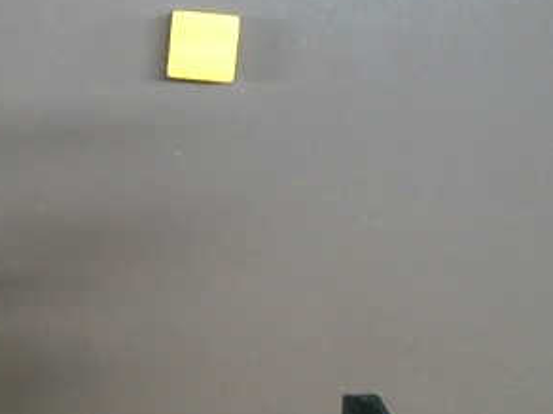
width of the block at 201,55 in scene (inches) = 2.0
